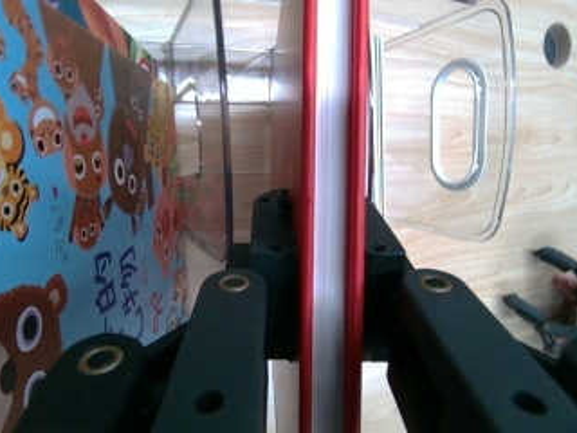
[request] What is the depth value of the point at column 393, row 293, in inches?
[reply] That's 3.3 inches.
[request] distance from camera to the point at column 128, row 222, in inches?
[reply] 6.9 inches from the camera.
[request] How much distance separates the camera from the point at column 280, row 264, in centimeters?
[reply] 8.4 centimeters, roughly.
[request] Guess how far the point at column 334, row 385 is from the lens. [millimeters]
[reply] The camera is 80 millimeters from the point at column 334, row 385.
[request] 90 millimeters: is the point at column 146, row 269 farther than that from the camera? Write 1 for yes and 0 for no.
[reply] 1
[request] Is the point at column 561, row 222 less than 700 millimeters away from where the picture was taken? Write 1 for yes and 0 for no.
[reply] 1
